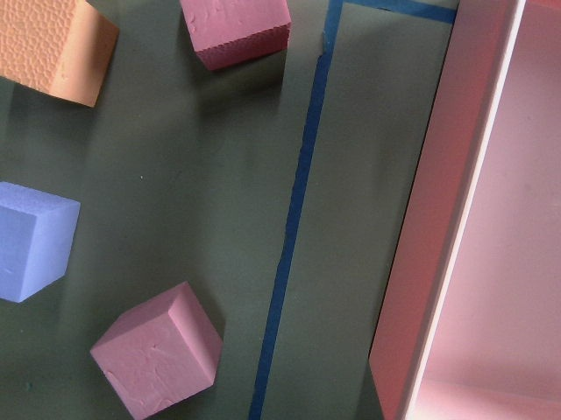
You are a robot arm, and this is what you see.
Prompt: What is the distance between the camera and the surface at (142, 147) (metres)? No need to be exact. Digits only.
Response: 0.30

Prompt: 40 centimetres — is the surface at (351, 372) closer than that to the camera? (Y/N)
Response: Y

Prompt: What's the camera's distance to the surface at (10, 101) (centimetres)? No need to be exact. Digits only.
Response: 30

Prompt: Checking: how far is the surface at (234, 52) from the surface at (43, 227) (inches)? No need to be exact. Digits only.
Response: 7

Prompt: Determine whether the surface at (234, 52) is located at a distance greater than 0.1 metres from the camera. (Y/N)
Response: Y

